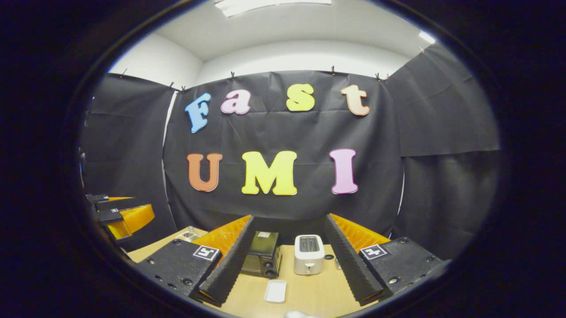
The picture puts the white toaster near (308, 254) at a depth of 45.3 cm.
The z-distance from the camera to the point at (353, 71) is 84.6 cm.
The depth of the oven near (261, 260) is 39.0 cm.
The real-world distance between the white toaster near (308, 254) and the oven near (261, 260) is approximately 19.3 cm.
